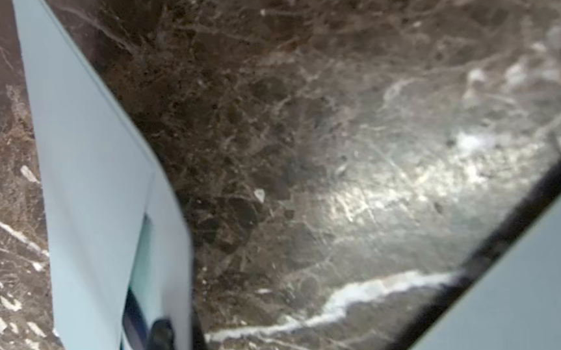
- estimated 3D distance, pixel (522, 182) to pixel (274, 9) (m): 0.08
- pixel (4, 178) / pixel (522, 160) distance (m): 0.22
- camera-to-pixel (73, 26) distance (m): 0.15
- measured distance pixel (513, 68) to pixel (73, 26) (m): 0.14
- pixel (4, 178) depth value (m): 0.21
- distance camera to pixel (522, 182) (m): 0.13
